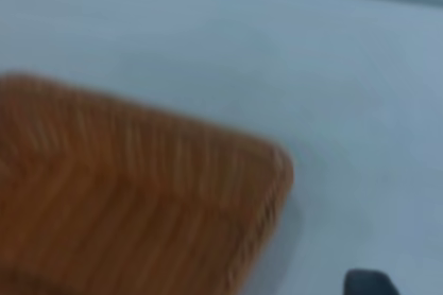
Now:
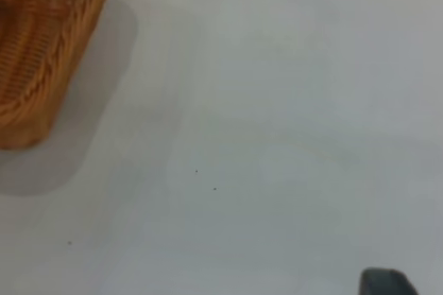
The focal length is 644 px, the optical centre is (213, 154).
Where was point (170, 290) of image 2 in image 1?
out of view
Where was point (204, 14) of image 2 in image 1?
[375, 221]
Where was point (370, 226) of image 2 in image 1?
out of view
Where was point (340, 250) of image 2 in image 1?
out of view
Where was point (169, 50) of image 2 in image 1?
[335, 261]
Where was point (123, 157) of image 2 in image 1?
out of view
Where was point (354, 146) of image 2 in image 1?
out of view
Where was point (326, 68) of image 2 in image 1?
out of view
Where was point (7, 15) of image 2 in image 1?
[181, 211]
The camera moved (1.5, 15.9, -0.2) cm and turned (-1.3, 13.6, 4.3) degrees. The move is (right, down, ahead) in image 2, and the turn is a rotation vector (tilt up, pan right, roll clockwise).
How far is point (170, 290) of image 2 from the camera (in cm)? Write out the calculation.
Same point in image 1: out of view, so can't triangulate
Depth by eye ≈ 43.3 cm
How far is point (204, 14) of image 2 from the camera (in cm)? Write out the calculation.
Same point in image 1: (375, 221)
Lens distortion: small
Without the rotation = (375, 221) rotated by (1.3, -13.6, -4.3) degrees = (223, 198)
Shift in y = 198 − 14 = 184 px
Pixels from centre = 198 − 154 = 44 px
Depth = (focal length × move down − pixels from centre × move ahead) / shift = (644 × 15.9 − 44 × (-0.2)) / 184 = (10239.6 − (-8.8)) / 184 = 10248.4 / 184 = 55.7 cm
